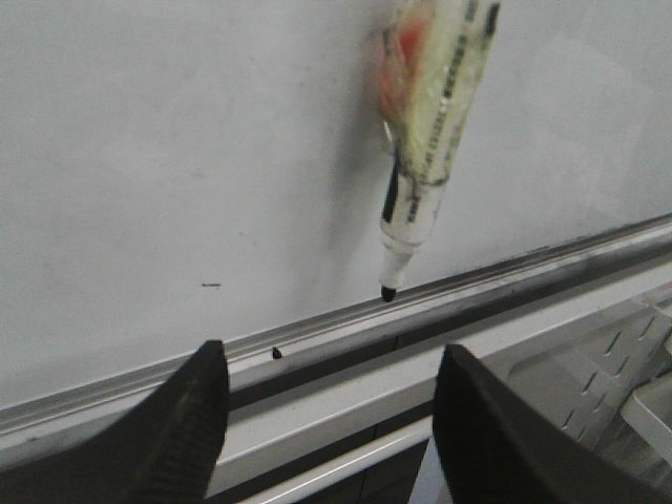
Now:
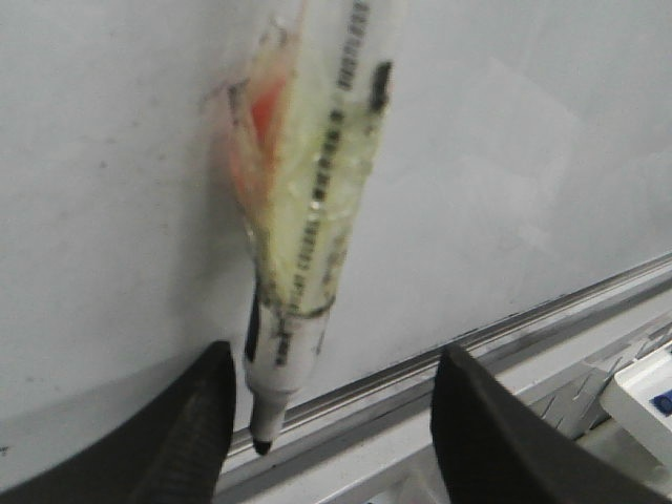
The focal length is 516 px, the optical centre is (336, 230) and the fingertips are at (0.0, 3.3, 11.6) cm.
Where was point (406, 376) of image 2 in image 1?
[487, 280]
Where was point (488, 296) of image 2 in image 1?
[559, 216]
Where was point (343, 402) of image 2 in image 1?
[437, 294]
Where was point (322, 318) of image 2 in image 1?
[441, 188]
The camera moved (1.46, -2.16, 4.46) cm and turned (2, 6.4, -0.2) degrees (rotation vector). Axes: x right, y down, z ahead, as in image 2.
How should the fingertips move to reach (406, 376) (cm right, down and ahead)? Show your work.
Match in image 1: (487, 280)
Lens distortion: small
Corrected for the turn = (487, 280) rotated by (-2, -6.4, 0.2) degrees = (426, 297)
Shift in y = 297 − 376 = -79 px
Pixels from centre = 297 − 230 = 67 px
Depth = (focal length × move down − pixels from centre × move ahead) ÷ shift = (516 × (-2.16) − 67 × 4.46) ÷ (-79) = (-1114.56 − 298.82) ÷ (-79) = -1413.38 ÷ (-79) = 17.9 cm
Right of the camera = (x − centre x) × depth ÷ focal length = (406 − 336) × 17.9 ÷ 516 = 2.4 cm
Down from the camera = (y − centre y) × depth ÷ focal length = (376 − 230) × 17.9 ÷ 516 = 5.1 cm
From the fingertips = (right, down, depth) − fingertips = (2.4, 5.1, 17.9) − (0.0, 3.3, 11.6) = (2.4, 1.8, 6.3) cm
Between the fingers? no
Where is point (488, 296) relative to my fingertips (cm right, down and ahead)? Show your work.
Match in image 1: (559, 216)
Lens distortion: small
Corrected for the turn = (559, 216) rotated by (-2, -6.4, 0.2) degrees = (493, 235)
Shift in y = 235 − 296 = -61 px
Pixels from centre = 235 − 230 = 5 px
Depth = (focal length × move down − pixels from centre × move ahead) ÷ shift = (516 × (-2.16) − 5 × 4.46) ÷ (-61) = (-1114.56 − 22.3) ÷ (-61) = -1136.86 ÷ (-61) = 18.6 cm
Right of the camera = (x − centre x) × depth ÷ focal length = (488 − 336) × 18.6 ÷ 516 = 5.5 cm
Down from the camera = (y − centre y) × depth ÷ focal length = (296 − 230) × 18.6 ÷ 516 = 2.4 cm
From the fingertips = (right, down, depth) − fingertips = (5.5, 2.4, 18.6) − (0.0, 3.3, 11.6) = (5.5, -0.9, 7.0) cm
Between the fingers? no
